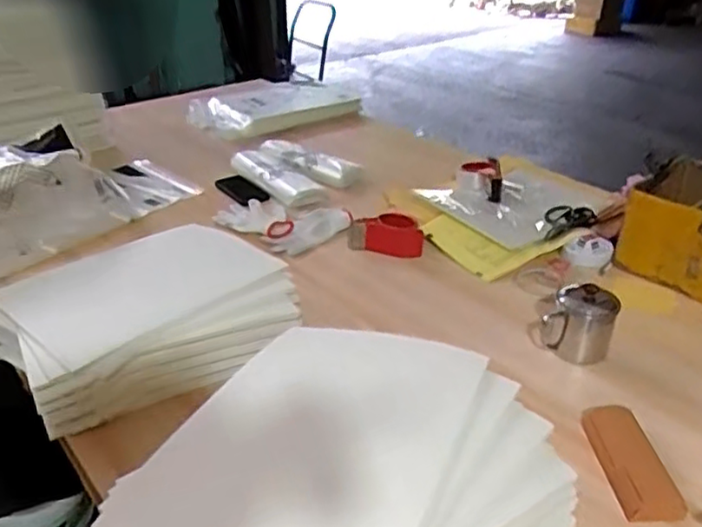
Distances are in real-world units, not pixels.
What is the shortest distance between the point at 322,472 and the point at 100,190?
0.778 meters

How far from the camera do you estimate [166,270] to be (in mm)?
1058

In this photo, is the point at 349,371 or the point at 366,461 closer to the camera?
the point at 366,461

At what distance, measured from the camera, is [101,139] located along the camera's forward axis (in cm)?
180.7

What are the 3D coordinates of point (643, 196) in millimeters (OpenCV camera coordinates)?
(524, -120, 1209)

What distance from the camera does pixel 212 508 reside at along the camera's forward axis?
2.037 feet

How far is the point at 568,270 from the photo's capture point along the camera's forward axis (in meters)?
1.279

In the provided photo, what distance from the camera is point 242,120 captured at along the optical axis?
6.410 feet

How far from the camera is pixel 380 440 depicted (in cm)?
68.1

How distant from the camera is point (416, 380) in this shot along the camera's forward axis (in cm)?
74.4

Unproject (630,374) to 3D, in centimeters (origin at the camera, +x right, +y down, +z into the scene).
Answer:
(42.5, 16.9, 102.4)

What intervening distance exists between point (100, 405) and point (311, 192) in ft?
2.569

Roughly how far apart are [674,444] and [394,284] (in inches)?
21.61

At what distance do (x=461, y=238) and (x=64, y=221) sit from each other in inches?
30.22

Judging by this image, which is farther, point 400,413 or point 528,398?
point 528,398

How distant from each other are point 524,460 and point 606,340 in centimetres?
44.9

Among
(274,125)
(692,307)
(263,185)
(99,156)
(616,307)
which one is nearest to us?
(616,307)

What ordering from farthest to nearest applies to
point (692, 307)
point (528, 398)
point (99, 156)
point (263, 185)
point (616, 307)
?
point (99, 156)
point (263, 185)
point (692, 307)
point (616, 307)
point (528, 398)

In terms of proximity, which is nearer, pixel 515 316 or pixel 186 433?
pixel 186 433

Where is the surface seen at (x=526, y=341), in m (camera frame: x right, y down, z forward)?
(0.287, 0.128, 1.098)

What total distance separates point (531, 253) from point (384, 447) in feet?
2.390

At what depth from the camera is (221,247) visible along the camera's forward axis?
114.7cm

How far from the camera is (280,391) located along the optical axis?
749 mm
